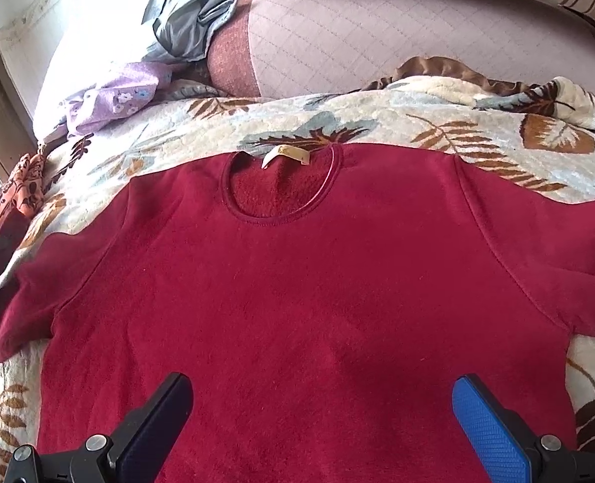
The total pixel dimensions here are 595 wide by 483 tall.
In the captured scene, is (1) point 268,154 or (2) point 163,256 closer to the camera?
(2) point 163,256

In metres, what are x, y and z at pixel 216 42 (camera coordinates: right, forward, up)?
(-0.143, 0.440, 0.349)

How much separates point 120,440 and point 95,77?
67.3 centimetres

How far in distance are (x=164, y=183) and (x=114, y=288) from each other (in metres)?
0.122

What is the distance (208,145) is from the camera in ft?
1.195

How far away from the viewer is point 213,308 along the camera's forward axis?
0.623 ft

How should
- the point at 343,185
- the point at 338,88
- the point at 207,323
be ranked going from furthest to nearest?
the point at 338,88 → the point at 343,185 → the point at 207,323

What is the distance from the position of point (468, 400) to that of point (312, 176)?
208 mm

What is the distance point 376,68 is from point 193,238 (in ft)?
1.215

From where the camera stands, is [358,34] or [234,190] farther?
[358,34]

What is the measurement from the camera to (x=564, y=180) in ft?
0.738

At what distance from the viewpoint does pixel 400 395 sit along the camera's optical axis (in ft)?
0.435

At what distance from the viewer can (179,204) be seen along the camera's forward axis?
27.2 cm

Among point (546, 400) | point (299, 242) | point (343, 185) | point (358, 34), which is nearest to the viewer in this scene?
point (546, 400)

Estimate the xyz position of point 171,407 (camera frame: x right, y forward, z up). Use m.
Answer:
(-0.043, 0.085, -0.053)

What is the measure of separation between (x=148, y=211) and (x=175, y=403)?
8.80 inches

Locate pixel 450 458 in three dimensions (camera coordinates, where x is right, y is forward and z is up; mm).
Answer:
(71, 104, -99)

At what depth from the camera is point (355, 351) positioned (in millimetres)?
154

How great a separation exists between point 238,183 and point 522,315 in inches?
9.60

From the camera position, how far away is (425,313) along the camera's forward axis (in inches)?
6.30

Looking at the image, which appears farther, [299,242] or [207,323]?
[299,242]

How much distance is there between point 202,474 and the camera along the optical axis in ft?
0.388

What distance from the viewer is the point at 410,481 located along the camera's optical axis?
0.101m
